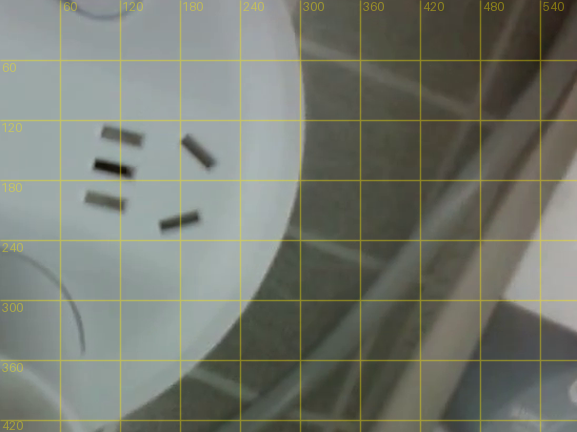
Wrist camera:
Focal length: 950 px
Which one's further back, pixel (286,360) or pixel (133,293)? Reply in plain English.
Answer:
Pixel (286,360) is the farther one.
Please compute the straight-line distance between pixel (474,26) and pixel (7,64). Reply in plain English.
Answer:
It's about 0.102 m.
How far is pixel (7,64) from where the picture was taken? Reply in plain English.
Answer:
Roughly 0.166 m.
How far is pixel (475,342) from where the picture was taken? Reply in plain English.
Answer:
0.189 m.
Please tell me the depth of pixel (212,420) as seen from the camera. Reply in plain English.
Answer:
Roughly 0.217 m from the viewpoint.
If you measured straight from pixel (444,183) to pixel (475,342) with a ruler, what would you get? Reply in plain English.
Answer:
Estimated: 0.042 m.
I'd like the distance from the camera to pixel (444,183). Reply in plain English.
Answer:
That's 0.217 m.
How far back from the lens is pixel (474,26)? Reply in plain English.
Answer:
Somewhere near 0.212 m.
